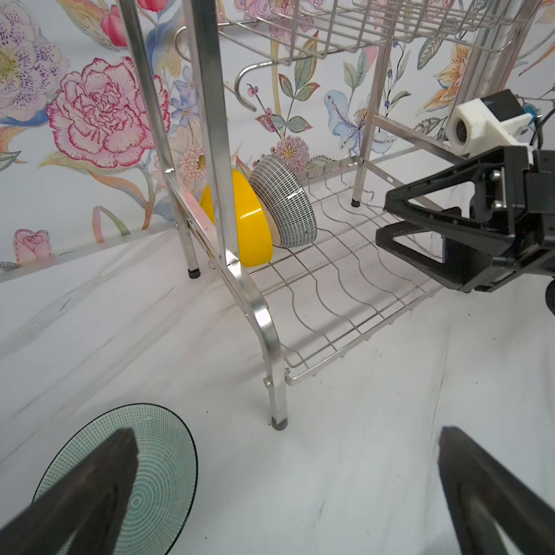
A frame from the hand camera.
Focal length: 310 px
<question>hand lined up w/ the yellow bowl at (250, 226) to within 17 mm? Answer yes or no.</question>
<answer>no</answer>
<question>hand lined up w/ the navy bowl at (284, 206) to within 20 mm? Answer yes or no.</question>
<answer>yes</answer>
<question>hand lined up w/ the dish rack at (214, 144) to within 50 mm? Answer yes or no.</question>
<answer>no</answer>
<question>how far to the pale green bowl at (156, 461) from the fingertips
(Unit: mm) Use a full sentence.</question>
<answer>The gap from the gripper tips to the pale green bowl at (156, 461) is around 234 mm.</answer>
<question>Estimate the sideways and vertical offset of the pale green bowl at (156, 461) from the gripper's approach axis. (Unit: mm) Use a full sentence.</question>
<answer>The in-plane displacement from the gripper axis to the pale green bowl at (156, 461) amounts to 112 mm to the left and 173 mm down.</answer>
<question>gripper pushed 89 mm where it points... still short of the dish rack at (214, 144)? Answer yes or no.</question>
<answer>yes</answer>
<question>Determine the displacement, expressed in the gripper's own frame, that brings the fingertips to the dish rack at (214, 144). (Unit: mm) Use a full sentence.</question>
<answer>Measured from the fingertips in the tool frame, the dish rack at (214, 144) lies 40 mm to the left, 68 mm up and 129 mm forward.</answer>
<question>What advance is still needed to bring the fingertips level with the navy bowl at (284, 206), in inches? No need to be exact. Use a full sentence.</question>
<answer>The axial distance from the jaws to the navy bowl at (284, 206) is 11 in.</answer>
